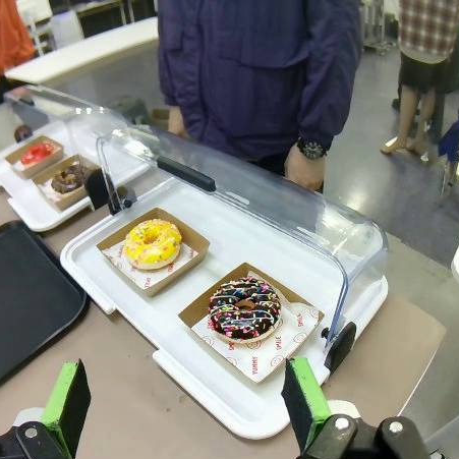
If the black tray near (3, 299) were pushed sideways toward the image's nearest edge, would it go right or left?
Left

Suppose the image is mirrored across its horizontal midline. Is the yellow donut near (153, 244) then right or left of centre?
Left

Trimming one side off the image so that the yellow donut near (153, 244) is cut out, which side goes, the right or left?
Left

